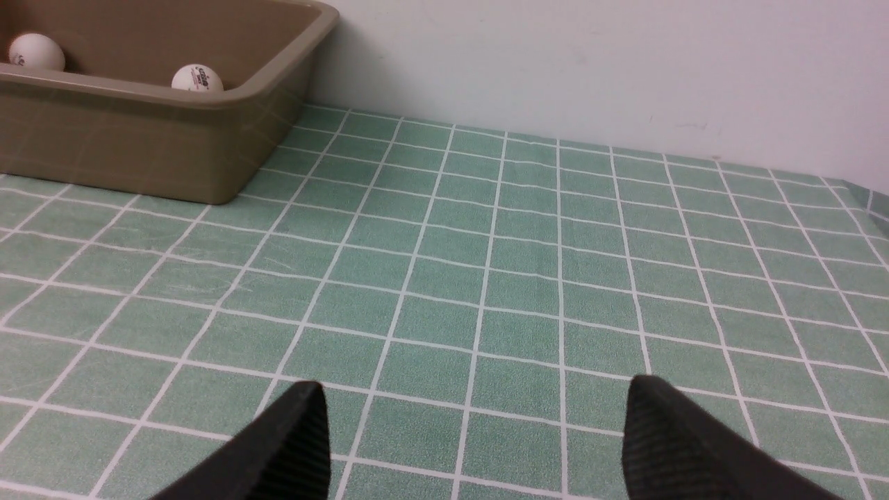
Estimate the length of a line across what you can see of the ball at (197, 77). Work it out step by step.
Actual size ≈ 3.6 cm
Edges: (173, 77), (219, 77)
Apparent size = 219 − 173 = 46 px
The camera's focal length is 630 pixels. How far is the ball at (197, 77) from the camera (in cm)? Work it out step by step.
Depth = focal length × actual size / apparent size = 630 × 3.6 / 46 = 49.3 cm
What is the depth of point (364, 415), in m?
0.30
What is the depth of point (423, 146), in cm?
53.4
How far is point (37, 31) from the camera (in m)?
0.55
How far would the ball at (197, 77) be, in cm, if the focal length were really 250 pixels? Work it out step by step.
Depth = focal length × actual size / apparent size = 250 × 3.6 / 46 = 19.6 cm
